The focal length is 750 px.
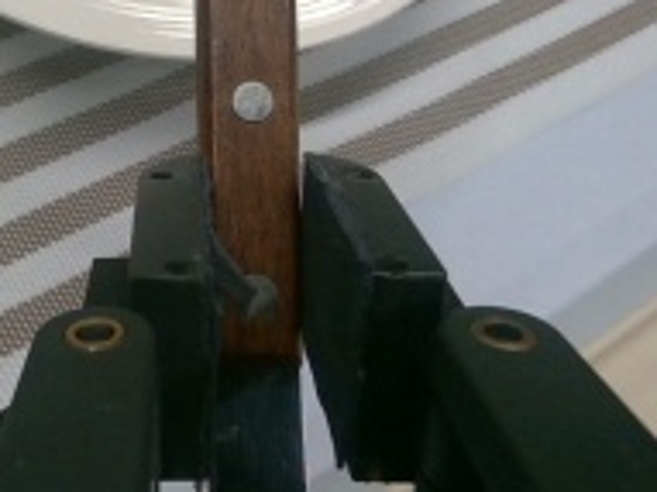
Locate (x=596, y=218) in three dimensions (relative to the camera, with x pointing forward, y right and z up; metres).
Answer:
(0.254, 0.082, 0.009)

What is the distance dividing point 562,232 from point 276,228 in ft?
0.54

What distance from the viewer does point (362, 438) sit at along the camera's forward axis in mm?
84

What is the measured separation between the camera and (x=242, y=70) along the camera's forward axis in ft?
0.33

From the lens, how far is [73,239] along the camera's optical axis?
0.644 feet

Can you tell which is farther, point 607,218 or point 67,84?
point 607,218

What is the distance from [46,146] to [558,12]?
190 mm

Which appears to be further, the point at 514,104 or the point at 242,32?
the point at 514,104

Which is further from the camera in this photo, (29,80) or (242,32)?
(29,80)

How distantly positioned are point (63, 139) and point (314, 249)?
13.5cm

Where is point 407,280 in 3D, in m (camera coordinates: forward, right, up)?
(0.078, 0.007, -0.003)

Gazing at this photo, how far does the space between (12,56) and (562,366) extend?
193mm

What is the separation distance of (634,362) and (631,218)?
5.0 cm

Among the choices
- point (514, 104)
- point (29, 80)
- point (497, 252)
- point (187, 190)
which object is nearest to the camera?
point (187, 190)

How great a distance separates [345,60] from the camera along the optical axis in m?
0.25

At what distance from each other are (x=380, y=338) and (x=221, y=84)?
43 millimetres

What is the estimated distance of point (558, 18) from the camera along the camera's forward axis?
285 millimetres

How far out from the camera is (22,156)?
0.657ft

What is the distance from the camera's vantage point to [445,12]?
0.886 feet

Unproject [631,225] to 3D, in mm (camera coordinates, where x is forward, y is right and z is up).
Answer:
(257, 93, 7)

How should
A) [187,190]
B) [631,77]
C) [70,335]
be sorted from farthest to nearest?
[631,77] → [187,190] → [70,335]

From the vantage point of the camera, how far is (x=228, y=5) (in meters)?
0.10

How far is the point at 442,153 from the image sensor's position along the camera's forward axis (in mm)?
245
